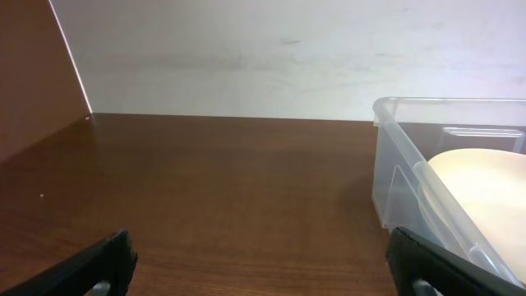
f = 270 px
Would you say the container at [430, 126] is less than 6in from the gripper's fingertips? Reply YES or NO.
Answer:
NO
